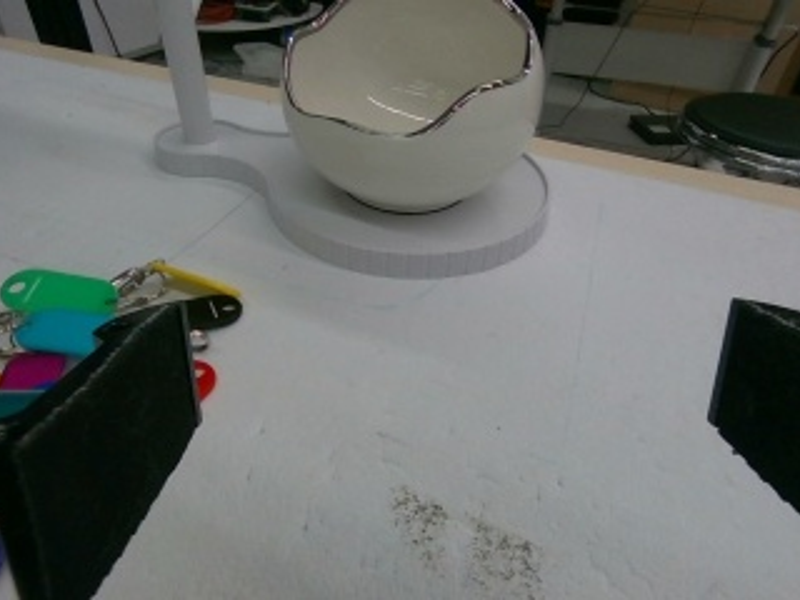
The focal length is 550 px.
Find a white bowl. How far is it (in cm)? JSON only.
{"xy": [416, 73], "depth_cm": 31.9}
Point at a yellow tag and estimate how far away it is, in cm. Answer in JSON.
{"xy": [183, 276], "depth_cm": 25.0}
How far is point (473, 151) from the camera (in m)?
0.249
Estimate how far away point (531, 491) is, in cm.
18.4
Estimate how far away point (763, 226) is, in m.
0.325
